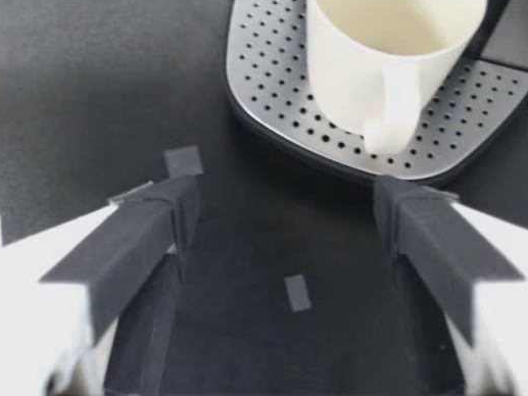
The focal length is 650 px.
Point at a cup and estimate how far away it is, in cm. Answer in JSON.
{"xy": [396, 5], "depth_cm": 34.7}
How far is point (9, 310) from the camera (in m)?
0.065
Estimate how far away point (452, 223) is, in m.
0.089
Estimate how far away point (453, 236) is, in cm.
8.4
